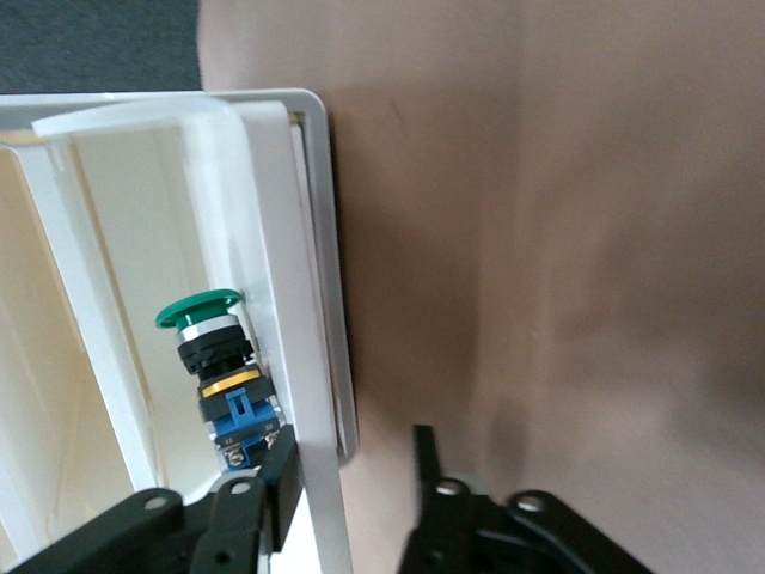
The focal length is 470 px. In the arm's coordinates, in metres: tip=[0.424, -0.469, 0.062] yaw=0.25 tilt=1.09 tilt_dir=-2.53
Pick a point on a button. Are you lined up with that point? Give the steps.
Button: pixel (222, 371)
Going straight down, the gripper lands at: (357, 467)
Gap right in the image ≈ -0.070 m
Gap up in the image ≈ 0.011 m
Image right, in the arm's axes = (cos(yaw), sin(yaw)) = (cos(0.25), sin(0.25)) = (0.969, 0.247)
Image up, in the arm's axes = (-sin(yaw), cos(yaw)) = (-0.247, 0.969)
Move = gap right × image right + gap up × image up = -0.070 × (0.969, 0.247) + 0.011 × (-0.247, 0.969) = (-0.071, -0.007) m
Target = tip + move = (0.424, -0.469) + (-0.071, -0.007) = (0.353, -0.476) m
Length of the move = √((-0.071)² + (-0.007)²) = 0.071 m
Lined up (within 0.02 m)? 0.071 ≥ 0.02, so no
